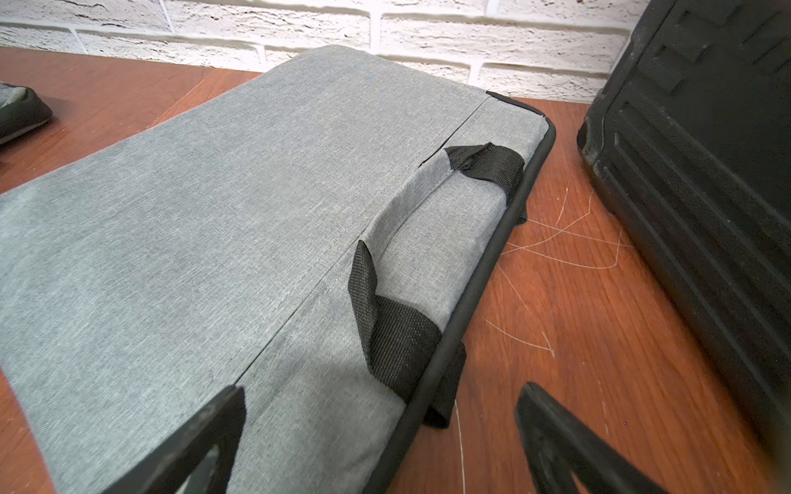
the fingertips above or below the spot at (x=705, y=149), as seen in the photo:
below
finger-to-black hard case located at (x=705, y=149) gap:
0.218 m
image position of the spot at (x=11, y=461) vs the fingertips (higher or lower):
lower
